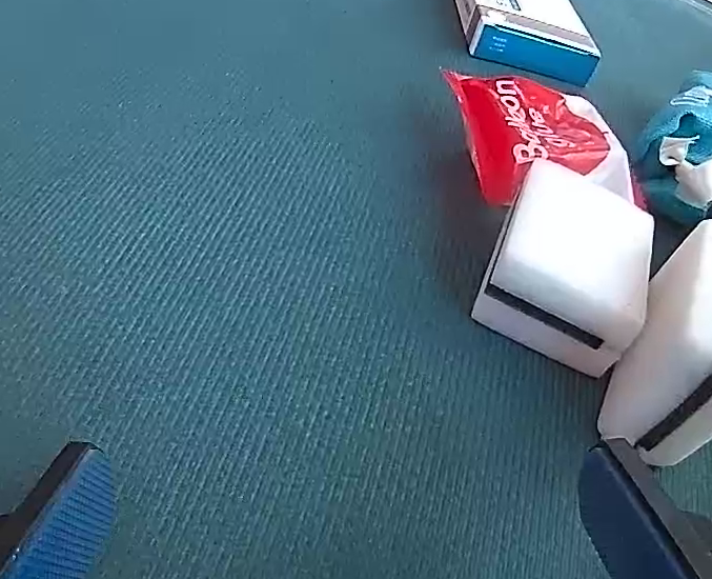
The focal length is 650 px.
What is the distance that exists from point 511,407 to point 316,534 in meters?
0.06

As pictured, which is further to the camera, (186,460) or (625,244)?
(625,244)

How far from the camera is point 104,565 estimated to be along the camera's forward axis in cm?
11.5

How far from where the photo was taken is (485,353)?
0.17m

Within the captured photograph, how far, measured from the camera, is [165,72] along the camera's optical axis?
22.7 cm

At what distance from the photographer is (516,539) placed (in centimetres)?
13.9

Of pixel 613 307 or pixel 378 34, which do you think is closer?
pixel 613 307

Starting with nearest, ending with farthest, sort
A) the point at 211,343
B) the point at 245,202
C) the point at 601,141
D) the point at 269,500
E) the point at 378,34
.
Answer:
the point at 269,500, the point at 211,343, the point at 245,202, the point at 601,141, the point at 378,34

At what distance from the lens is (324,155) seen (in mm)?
214

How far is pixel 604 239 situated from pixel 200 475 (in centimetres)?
12.2

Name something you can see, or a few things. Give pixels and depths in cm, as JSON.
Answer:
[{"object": "green table mat", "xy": [138, 160], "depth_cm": 19.2}, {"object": "sponges", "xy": [695, 350], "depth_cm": 13.4}]

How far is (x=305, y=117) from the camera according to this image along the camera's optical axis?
225mm

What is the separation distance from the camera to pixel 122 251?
0.553 feet

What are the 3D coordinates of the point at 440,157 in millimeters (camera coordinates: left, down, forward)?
(-30, -47, 227)

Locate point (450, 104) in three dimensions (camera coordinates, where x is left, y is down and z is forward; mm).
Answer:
(-38, -74, 253)

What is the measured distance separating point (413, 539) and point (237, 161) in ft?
0.42

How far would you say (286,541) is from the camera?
0.13 m

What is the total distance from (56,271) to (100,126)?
0.06 metres
